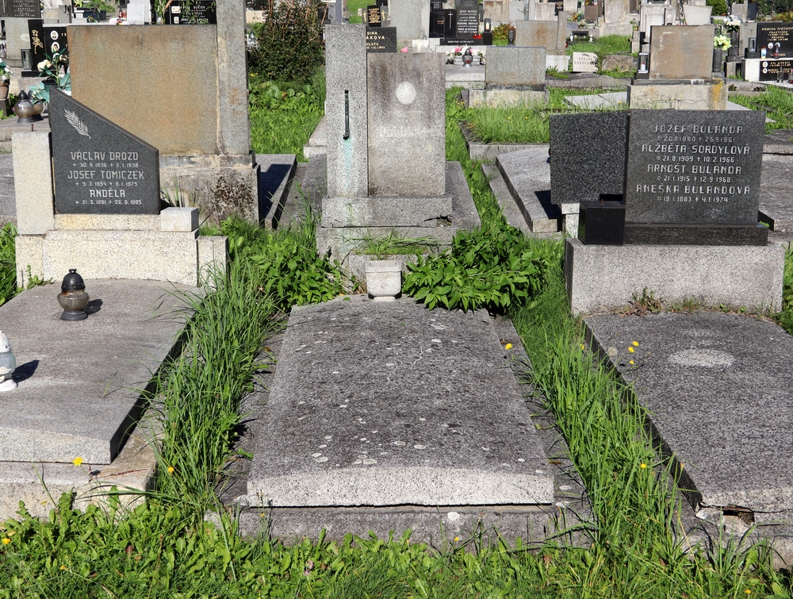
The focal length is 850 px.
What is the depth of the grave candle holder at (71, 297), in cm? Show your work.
Edges: (72, 268), (72, 320)
Physical span ≈ 28.4 cm
Span in pixels = 320 − 268 = 52 px
Distance from the camera = focal length × physical span ÷ span in pixels = 850 × 28.4 ÷ 52 = 464.2 cm
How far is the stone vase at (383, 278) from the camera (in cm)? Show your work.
Edges: (382, 260), (382, 301)
Physical span ≈ 25.0 cm
Span in pixels = 301 − 260 = 41 px
Distance from the camera = focal length × physical span ÷ span in pixels = 850 × 25.0 ÷ 41 = 518.3 cm
